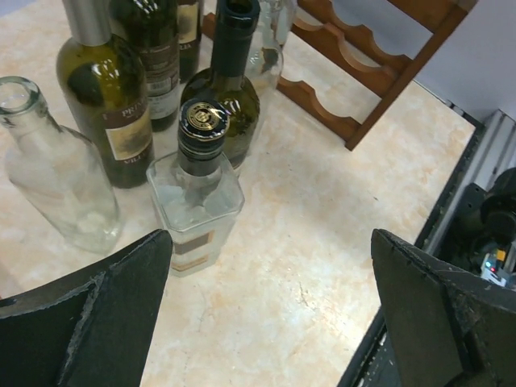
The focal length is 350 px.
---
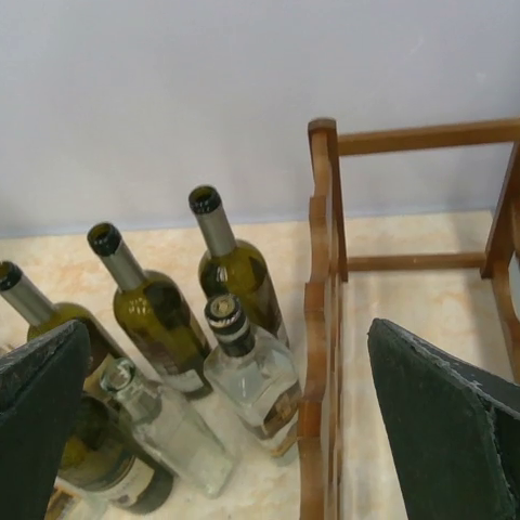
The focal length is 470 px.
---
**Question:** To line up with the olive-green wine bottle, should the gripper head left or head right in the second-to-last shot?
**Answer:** left

